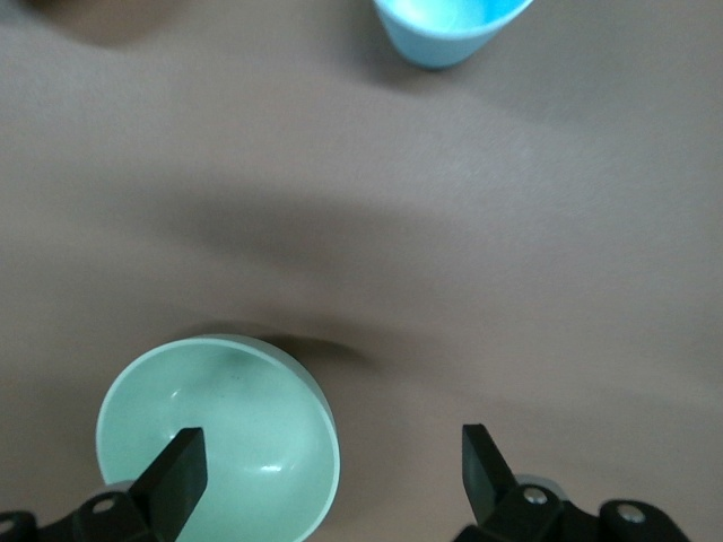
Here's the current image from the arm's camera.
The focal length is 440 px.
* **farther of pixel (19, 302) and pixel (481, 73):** Pixel (19, 302)
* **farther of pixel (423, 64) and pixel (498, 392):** Pixel (498, 392)
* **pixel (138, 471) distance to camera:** 10 in
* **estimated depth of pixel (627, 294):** 10 in
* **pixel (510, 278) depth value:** 10 in
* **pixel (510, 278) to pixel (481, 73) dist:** 5 in
